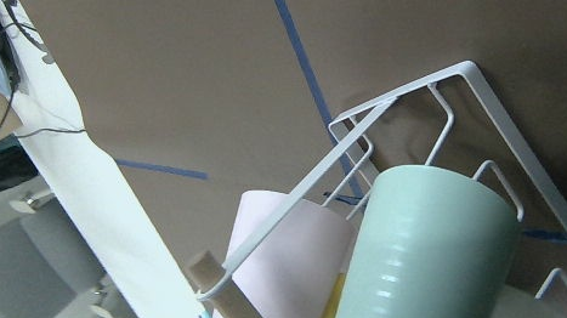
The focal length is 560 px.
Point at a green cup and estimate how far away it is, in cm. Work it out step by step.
Position in the image: (437, 238)
Endpoints: (352, 255), (495, 299)
Size in pixels = sqrt((495 - 352)^2 + (299 - 255)^2) = 150 px
Real size: about 6.5 cm
Depth = focal length * real size / size in pixels = 560 * 6.5 / 150 = 24.3 cm
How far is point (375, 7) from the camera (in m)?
0.346
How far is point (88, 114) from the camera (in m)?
0.685
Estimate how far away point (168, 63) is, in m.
0.518
